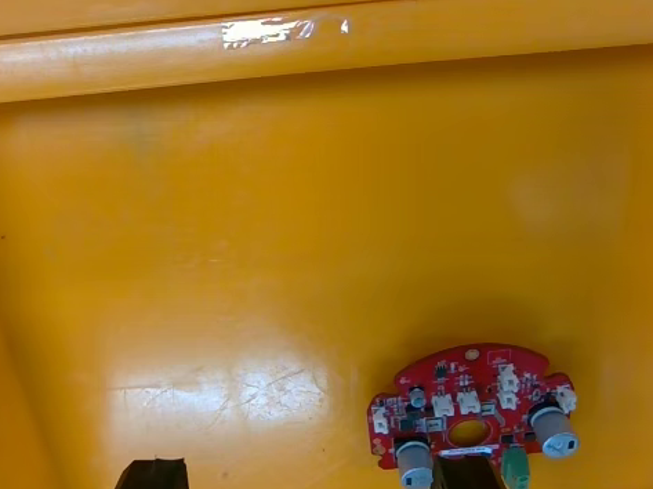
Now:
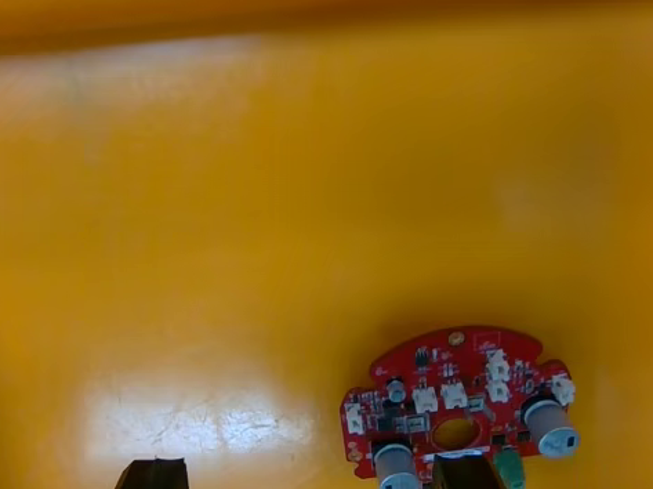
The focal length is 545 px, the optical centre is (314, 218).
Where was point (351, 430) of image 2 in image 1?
[377, 430]
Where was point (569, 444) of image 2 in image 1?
[570, 446]
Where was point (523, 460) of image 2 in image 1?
[529, 457]
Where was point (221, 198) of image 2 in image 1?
[266, 229]
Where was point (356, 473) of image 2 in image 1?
[380, 464]
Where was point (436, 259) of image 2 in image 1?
[456, 283]
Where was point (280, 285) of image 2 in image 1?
[317, 303]
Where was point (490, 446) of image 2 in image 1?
[500, 445]
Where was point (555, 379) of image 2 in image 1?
[559, 389]
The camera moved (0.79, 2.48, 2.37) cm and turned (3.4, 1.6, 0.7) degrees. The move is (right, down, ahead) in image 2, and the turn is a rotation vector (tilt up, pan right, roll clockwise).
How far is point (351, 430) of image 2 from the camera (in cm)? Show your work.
Same point in image 1: (377, 430)
Lens distortion: small
Without the rotation = (377, 430) rotated by (-3.4, -1.6, -0.7) degrees = (366, 467)
Parallax in y = 467 − 430 = 37 px
Pixels from centre = 467 − 218 = 249 px
Depth = (focal length × move down − pixels from centre × move ahead) / parallax = (545 × 2.48 − 249 × 2.37) / 37 = (1351.6 − 590.13) / 37 = 761.47 / 37 = 20.6 cm
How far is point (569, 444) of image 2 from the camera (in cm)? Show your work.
Same point in image 1: (570, 446)
Lens distortion: small
Without the rotation = (570, 446) rotated by (-3.4, -1.6, -0.7) degrees = (561, 479)
Parallax in y = 479 − 444 = 35 px
Pixels from centre = 479 − 218 = 261 px
Depth = (focal length × move down − pixels from centre × move ahead) / parallax = (545 × 2.48 − 261 × 2.37) / 35 = (1351.6 − 618.57) / 35 = 733.03 / 35 = 20.9 cm
